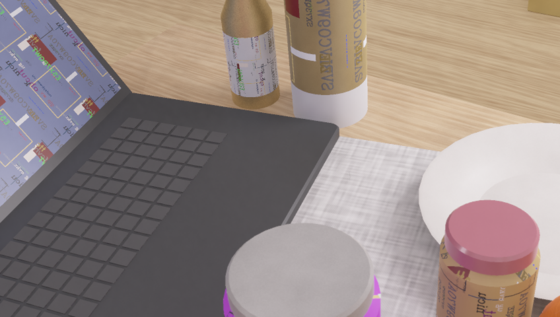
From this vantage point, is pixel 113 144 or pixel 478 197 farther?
pixel 113 144

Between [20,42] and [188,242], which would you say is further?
[20,42]

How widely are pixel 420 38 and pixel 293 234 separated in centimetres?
210.2

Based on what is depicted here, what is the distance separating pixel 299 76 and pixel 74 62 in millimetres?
231

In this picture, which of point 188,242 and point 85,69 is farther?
point 85,69

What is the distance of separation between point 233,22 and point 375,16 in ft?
6.332

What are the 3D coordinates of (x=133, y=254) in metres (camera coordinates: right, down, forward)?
(-0.117, 0.077, 0.604)

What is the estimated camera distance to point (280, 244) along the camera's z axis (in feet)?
1.402

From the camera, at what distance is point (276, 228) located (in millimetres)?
438

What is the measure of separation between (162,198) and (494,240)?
1.016 ft

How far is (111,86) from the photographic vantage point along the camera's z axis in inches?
31.14

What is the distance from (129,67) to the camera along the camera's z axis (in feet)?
2.884

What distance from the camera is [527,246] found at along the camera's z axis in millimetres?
446

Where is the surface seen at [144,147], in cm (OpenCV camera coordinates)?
(-12.9, -1.0, 72.2)

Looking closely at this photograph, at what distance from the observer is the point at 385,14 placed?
8.532 ft

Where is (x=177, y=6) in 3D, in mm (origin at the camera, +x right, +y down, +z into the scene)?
(-376, -561, 2791)

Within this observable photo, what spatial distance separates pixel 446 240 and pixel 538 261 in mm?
57

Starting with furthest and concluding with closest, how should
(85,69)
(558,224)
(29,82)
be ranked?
(85,69), (29,82), (558,224)

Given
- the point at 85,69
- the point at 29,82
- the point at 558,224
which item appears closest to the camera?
the point at 558,224

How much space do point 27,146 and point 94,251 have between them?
145mm

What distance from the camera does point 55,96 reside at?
735 millimetres

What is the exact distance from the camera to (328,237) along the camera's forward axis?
0.428m

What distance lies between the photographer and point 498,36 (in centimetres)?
240.9
